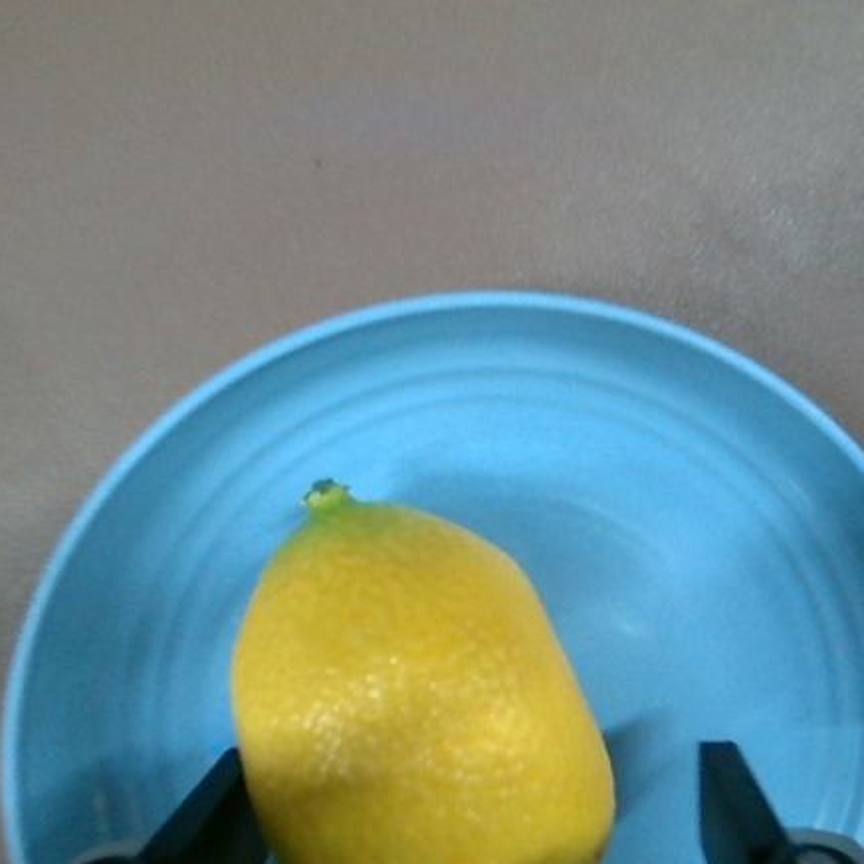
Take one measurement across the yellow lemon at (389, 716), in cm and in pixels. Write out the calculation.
True span: about 5.9 cm
Endpoints: (234, 716), (593, 716)
Apparent span = 593 - 234 = 359 px
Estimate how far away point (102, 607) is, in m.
0.143
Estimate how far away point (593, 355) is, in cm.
14.5
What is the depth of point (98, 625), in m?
0.143
